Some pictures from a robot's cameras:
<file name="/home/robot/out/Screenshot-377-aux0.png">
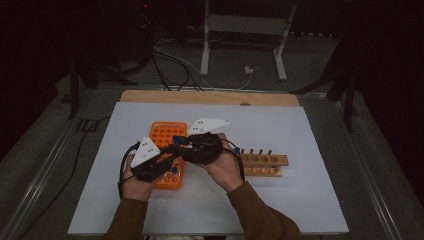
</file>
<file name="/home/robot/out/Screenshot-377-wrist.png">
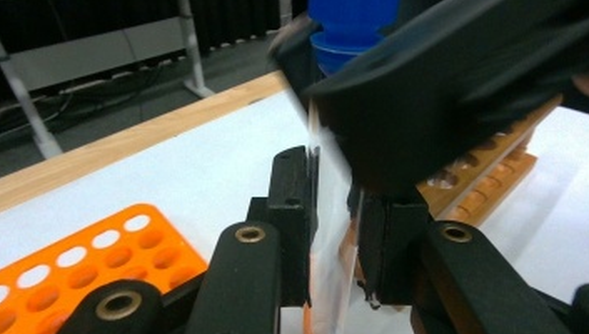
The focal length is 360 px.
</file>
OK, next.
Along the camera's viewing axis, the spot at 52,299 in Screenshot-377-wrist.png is 21.7 cm out.
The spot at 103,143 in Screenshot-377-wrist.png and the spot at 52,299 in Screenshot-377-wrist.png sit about 29.6 cm from each other.
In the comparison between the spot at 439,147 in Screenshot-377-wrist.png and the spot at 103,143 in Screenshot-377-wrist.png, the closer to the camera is the spot at 439,147 in Screenshot-377-wrist.png.
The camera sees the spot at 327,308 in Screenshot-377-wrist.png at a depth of 9.2 cm.
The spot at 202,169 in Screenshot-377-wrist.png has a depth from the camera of 38.9 cm.
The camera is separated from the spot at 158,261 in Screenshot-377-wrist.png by 23.8 cm.
